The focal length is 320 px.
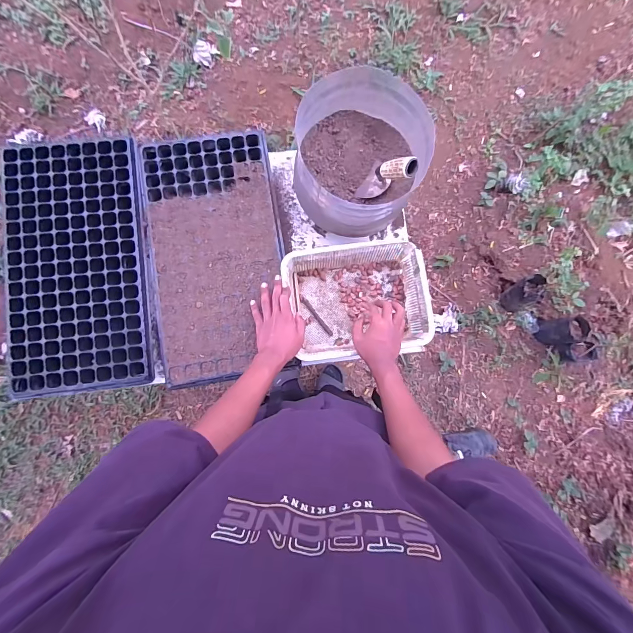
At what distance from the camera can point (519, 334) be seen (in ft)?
4.668

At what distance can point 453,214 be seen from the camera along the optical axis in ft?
5.023

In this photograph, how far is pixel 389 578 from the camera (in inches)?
7.70

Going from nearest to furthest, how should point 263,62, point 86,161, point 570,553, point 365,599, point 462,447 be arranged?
point 365,599
point 570,553
point 86,161
point 462,447
point 263,62

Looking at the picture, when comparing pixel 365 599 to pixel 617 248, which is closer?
pixel 365 599

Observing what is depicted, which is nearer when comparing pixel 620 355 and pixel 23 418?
pixel 23 418

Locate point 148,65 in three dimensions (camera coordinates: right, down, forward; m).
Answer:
(-0.804, -1.200, 1.548)

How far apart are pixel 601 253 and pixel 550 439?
86.5 centimetres

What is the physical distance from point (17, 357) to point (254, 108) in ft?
4.391

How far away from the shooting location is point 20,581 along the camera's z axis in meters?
0.190

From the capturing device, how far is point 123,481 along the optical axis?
0.280m

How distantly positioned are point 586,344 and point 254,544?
1571mm

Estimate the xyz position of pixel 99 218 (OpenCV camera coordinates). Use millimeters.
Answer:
(-454, -205, 678)

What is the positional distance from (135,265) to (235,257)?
8.21 inches

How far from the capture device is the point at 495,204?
1.486 meters

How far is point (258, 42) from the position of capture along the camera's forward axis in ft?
5.079

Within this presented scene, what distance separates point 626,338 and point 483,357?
0.684 metres

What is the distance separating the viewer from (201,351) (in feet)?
2.164

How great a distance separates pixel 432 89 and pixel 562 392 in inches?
61.48

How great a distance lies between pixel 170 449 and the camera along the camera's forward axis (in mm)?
320

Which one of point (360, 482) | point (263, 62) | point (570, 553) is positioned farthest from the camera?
point (263, 62)

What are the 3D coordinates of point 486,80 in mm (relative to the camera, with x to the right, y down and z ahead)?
(857, -1193, 1634)
